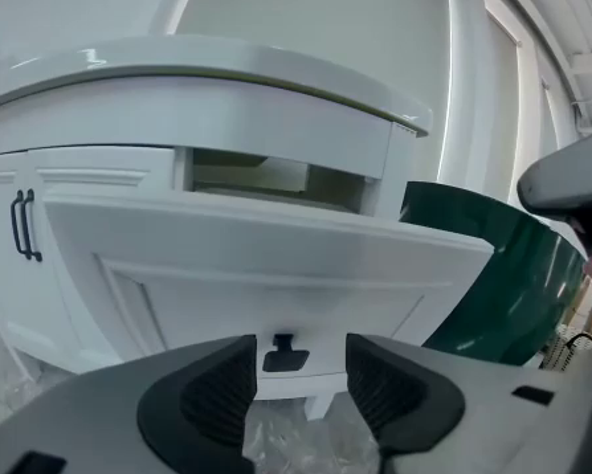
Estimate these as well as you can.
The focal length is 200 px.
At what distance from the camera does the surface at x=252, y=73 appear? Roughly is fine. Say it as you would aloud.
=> twenty centimetres
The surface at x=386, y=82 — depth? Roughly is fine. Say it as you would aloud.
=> eighty-two centimetres
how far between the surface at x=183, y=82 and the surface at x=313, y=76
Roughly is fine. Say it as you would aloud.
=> sixteen centimetres
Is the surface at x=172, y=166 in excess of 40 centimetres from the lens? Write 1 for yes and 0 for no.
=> 0
